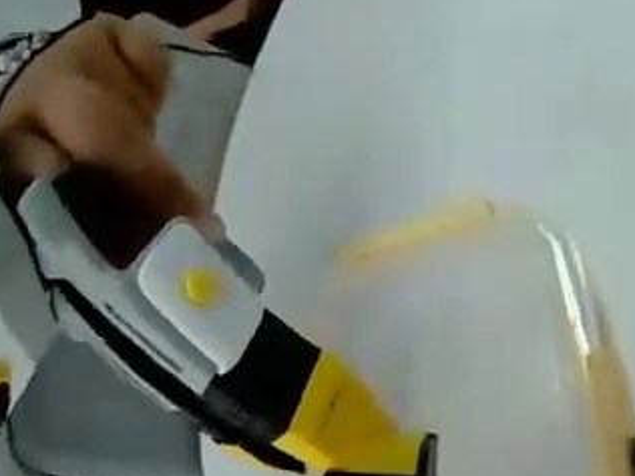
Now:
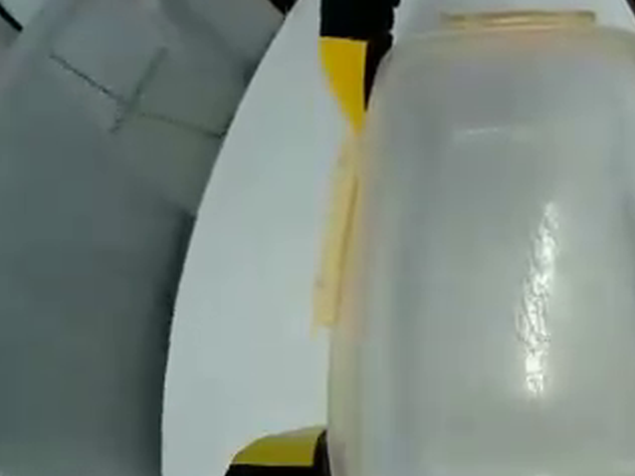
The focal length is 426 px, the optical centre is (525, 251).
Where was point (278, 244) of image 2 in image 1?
[260, 201]
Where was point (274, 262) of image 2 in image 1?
[258, 212]
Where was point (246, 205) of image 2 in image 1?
[241, 187]
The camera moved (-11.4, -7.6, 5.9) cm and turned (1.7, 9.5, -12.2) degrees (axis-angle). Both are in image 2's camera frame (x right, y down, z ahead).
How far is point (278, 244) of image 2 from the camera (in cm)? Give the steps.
Same point in image 1: (260, 201)
Lens distortion: too large to triangulate
Depth ~ 19.3 cm
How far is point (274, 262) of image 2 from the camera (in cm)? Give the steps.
Same point in image 1: (258, 212)
Lens distortion: too large to triangulate
Depth ~ 18.9 cm
